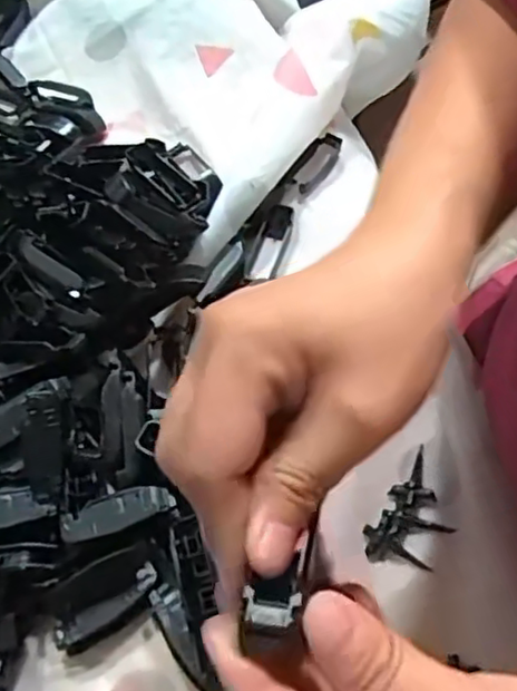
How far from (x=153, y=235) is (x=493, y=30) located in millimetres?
193

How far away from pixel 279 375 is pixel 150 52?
354mm

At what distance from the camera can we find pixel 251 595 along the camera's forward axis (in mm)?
200

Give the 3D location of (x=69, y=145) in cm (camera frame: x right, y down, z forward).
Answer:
(-12.4, -13.1, 45.2)

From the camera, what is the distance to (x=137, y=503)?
0.32m

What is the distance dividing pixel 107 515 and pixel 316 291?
16.7 centimetres

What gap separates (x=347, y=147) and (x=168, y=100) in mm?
124

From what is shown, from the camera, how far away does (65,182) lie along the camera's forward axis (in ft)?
1.37

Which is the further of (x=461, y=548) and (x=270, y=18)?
(x=270, y=18)

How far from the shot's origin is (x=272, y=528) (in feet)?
0.66

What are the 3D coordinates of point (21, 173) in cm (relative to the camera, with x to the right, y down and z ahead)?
(-14.4, -10.5, 42.2)

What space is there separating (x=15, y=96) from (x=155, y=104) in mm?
102

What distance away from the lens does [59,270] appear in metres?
0.36

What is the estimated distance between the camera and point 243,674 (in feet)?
0.65

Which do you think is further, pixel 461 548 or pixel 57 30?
pixel 57 30

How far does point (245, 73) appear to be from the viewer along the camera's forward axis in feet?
1.56

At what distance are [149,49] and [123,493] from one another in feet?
1.00

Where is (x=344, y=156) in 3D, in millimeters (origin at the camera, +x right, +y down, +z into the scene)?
(55, -120, 440)

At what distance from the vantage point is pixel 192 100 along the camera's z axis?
460mm

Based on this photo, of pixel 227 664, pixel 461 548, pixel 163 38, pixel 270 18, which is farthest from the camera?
pixel 270 18

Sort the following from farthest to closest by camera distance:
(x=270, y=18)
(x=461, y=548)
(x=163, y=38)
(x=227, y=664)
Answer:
1. (x=270, y=18)
2. (x=163, y=38)
3. (x=461, y=548)
4. (x=227, y=664)

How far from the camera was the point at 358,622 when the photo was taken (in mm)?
201
